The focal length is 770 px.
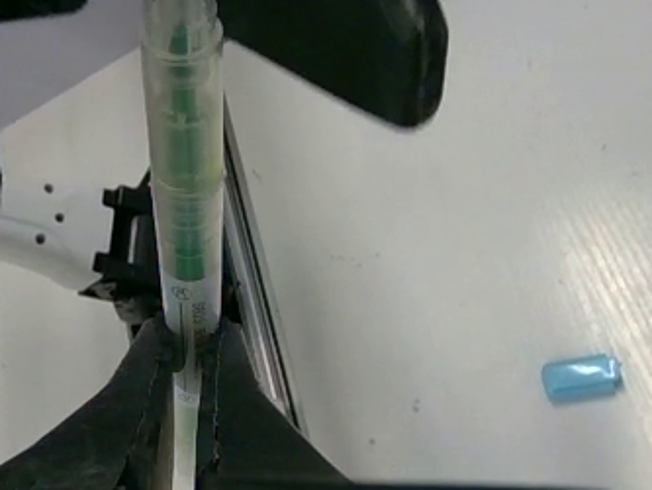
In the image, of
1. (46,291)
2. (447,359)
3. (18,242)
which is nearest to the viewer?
(18,242)

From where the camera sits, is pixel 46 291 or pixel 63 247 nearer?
pixel 63 247

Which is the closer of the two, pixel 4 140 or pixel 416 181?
pixel 416 181

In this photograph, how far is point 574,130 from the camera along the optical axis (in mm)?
567

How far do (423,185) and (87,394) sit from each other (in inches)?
13.41

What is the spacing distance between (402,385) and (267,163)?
0.753 feet

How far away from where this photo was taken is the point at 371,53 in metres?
0.094

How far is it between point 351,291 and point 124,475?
0.522 metres

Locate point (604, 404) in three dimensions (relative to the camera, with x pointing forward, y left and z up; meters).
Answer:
(0.498, -0.170, -0.098)

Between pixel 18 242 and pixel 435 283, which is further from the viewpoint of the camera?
pixel 435 283

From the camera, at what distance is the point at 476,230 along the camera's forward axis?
57.1 cm

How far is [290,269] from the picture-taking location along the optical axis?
623 millimetres

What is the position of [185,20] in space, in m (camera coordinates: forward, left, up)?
(0.085, 0.016, 0.025)

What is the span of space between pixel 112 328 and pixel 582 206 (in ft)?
1.304

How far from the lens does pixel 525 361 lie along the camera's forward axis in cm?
52.6

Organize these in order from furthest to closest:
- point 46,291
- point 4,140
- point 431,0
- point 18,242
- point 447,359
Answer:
point 4,140 → point 46,291 → point 447,359 → point 18,242 → point 431,0

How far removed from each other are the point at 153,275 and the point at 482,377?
0.231m

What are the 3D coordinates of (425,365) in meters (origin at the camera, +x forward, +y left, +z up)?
(0.552, -0.068, -0.084)

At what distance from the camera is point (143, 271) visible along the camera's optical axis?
508 mm

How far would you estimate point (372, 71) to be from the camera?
95 mm

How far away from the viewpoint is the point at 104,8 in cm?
72.0

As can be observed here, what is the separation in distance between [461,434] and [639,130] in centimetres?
23.8

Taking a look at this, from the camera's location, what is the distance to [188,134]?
101mm
